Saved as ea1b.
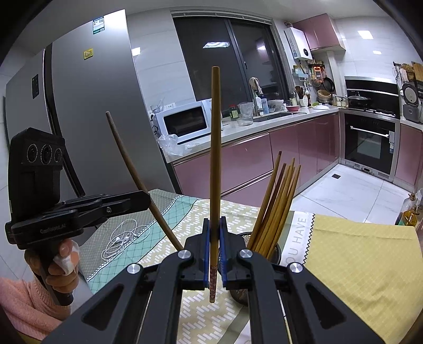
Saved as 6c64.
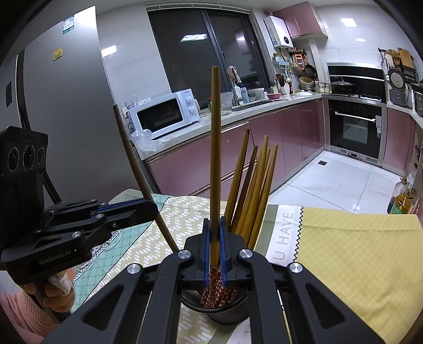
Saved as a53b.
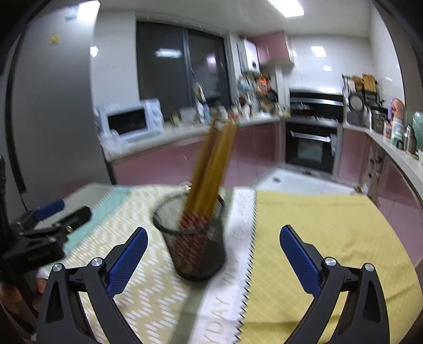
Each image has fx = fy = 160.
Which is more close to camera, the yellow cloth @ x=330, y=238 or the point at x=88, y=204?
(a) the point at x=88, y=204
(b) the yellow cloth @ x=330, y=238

b

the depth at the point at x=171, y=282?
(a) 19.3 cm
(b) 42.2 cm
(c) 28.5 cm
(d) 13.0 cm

a

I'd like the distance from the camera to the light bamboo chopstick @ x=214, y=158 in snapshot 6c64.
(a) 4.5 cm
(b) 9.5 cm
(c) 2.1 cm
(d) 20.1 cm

b

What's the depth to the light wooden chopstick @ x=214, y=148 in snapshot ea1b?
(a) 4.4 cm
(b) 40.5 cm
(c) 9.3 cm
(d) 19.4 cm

c

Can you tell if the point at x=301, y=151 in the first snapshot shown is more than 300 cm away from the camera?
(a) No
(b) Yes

a

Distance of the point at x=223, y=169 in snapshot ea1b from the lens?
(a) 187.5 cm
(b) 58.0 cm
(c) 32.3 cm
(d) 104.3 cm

d

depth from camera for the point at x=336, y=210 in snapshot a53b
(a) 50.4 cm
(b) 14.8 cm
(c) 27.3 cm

c

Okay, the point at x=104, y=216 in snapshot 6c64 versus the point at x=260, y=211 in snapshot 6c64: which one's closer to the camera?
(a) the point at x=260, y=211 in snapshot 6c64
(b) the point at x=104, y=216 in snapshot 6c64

b

